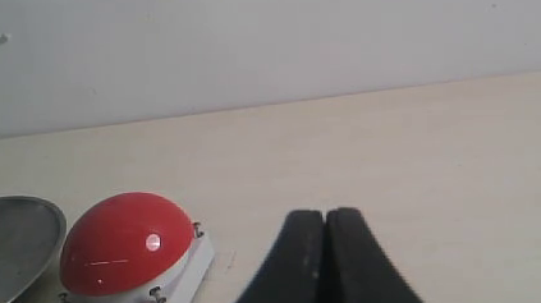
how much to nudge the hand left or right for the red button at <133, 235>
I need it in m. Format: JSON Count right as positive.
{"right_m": -0.119}

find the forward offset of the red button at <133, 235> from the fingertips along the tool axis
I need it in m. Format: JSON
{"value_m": 0.253}

